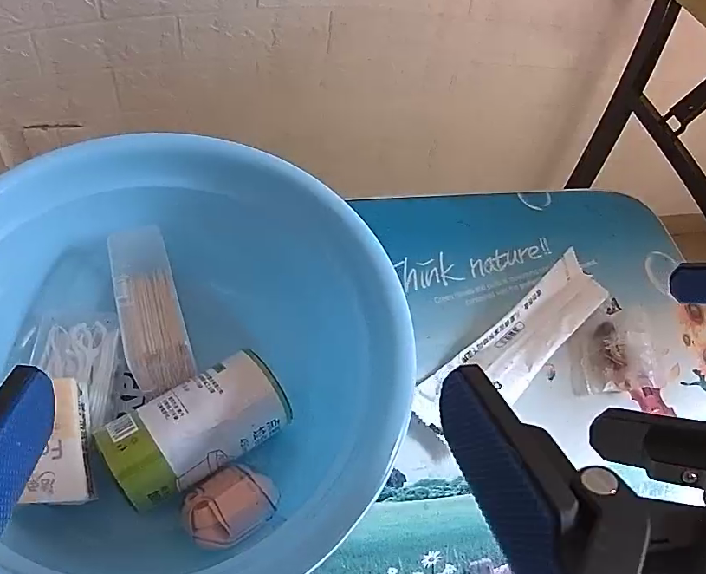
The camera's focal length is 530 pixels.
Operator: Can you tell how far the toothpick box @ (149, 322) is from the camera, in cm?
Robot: 24.9 centimetres
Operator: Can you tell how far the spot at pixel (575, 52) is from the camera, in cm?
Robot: 74.4 centimetres
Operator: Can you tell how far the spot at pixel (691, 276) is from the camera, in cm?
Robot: 20.8 centimetres
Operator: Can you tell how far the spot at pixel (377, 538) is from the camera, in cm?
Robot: 26.3 centimetres
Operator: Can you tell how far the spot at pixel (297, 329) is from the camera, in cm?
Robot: 29.8 centimetres
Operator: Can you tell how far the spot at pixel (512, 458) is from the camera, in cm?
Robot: 8.8 centimetres
